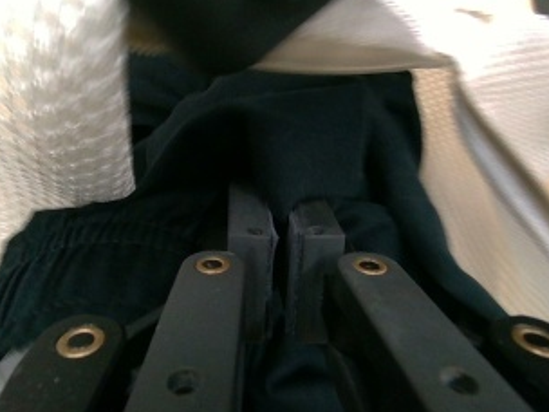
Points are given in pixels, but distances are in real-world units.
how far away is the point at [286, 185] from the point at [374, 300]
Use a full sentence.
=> The estimated distance from the point at [286, 185] to the point at [374, 300] is 3.7 cm.
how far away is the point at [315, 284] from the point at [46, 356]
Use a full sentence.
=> The estimated distance from the point at [315, 284] to the point at [46, 356] is 5.2 cm.
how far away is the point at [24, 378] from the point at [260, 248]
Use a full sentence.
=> The estimated distance from the point at [24, 378] to the point at [260, 248] is 4.6 cm.
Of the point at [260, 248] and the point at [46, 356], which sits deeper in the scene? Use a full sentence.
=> Out of the point at [260, 248] and the point at [46, 356], the one further from the camera is the point at [260, 248].
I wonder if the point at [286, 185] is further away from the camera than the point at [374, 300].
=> Yes.
